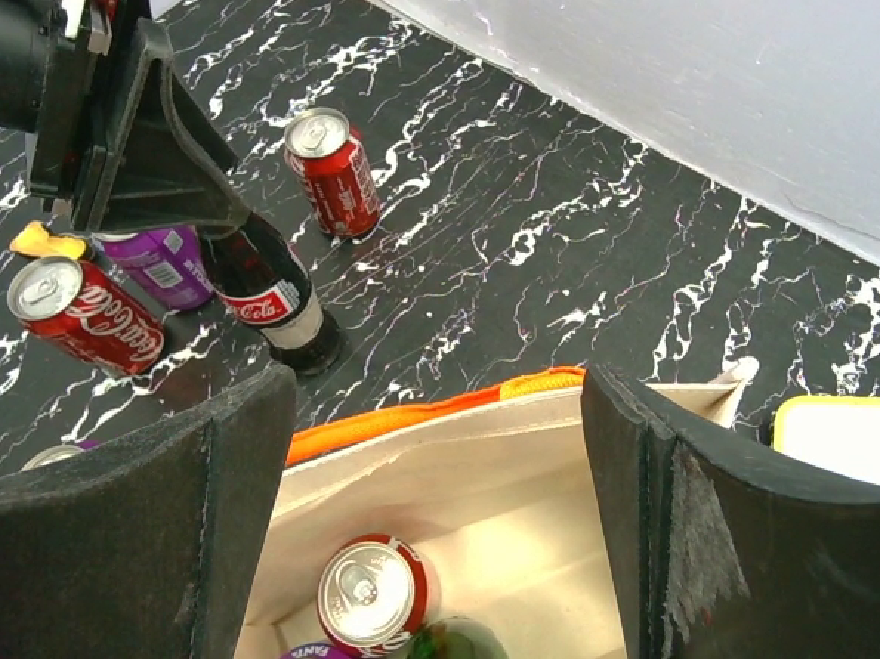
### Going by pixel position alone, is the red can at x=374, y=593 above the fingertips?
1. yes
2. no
2. no

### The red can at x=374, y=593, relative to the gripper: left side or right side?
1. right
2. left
2. left

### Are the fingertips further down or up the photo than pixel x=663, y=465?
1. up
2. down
1. up

